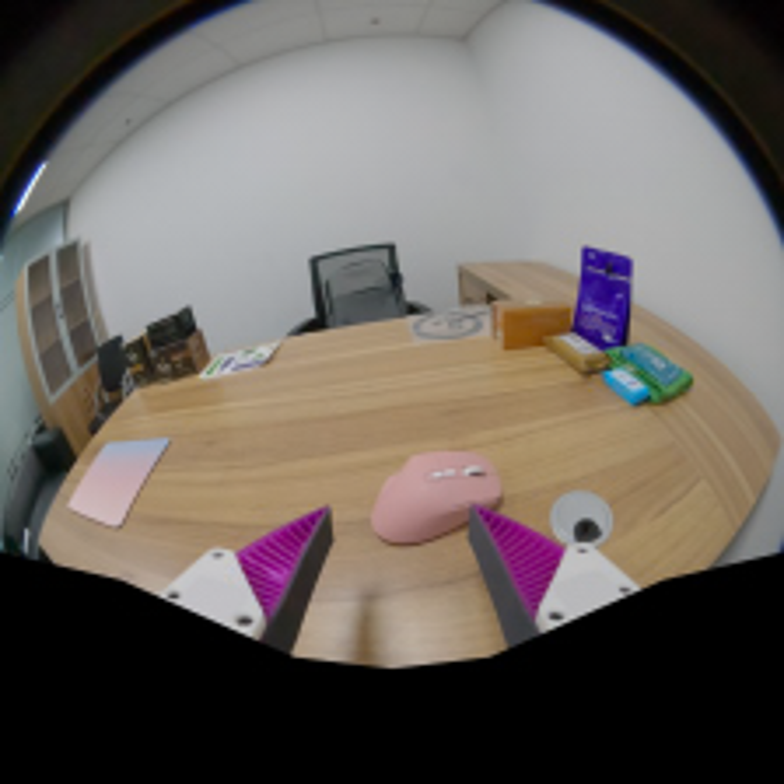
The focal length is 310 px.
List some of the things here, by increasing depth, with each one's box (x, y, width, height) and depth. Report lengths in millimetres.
pink computer mouse: [371, 452, 129, 90], 241 mm
blue small packet: [602, 368, 49, 38], 365 mm
purple snack pouch: [570, 248, 64, 102], 450 mm
orange box: [500, 304, 74, 46], 510 mm
orange box: [490, 301, 52, 39], 515 mm
paper sheet: [200, 343, 80, 35], 681 mm
paper sheet: [410, 304, 80, 39], 682 mm
black mesh office chair: [287, 245, 143, 91], 1279 mm

